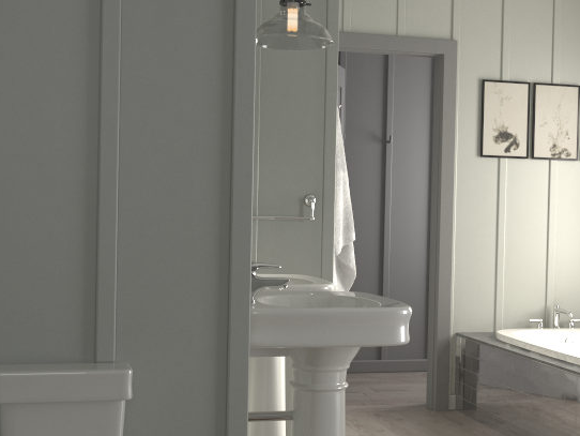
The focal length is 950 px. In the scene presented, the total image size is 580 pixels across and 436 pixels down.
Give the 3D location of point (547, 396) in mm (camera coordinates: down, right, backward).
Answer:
(869, 1251, -4569)

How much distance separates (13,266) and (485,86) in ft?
12.8

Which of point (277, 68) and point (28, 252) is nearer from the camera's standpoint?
point (28, 252)

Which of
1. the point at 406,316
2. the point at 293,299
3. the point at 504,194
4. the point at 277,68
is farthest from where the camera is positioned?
the point at 504,194

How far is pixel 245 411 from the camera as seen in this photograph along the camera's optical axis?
247 cm

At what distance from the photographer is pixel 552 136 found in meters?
5.74

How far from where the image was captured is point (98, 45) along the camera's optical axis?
238 cm

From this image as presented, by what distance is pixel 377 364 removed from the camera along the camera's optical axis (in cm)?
687

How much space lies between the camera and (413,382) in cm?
649

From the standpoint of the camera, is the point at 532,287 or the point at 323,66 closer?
the point at 323,66

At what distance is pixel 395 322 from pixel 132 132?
95 centimetres

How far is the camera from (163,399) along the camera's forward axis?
7.97ft

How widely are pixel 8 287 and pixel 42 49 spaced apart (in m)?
0.59

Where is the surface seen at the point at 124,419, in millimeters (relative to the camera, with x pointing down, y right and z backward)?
(512, -421, -2406)

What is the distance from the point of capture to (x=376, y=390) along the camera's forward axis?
6192 mm

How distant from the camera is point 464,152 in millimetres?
5625

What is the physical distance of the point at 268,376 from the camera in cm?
368

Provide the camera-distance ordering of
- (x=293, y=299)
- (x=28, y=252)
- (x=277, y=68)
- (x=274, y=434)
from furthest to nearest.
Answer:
(x=277, y=68)
(x=274, y=434)
(x=293, y=299)
(x=28, y=252)

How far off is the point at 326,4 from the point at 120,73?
2.14 meters

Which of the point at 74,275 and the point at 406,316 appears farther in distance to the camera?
the point at 406,316

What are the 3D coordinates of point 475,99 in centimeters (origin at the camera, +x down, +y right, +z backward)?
(-71, 111, -564)

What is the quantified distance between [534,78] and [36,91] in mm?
4021

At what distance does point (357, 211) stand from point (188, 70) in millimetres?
4487
